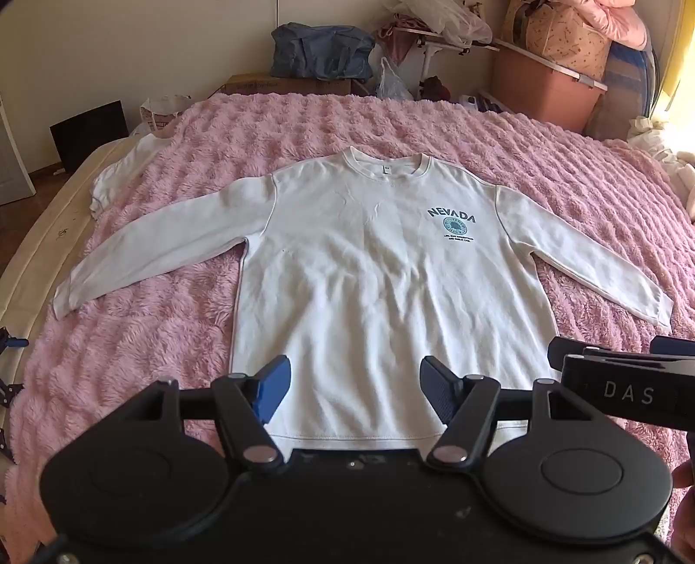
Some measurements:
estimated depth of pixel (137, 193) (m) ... 0.56
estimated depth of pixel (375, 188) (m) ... 0.61
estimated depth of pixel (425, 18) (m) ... 1.08
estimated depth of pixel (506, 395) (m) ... 0.09
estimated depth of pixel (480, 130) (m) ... 0.88
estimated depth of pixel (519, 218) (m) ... 0.60
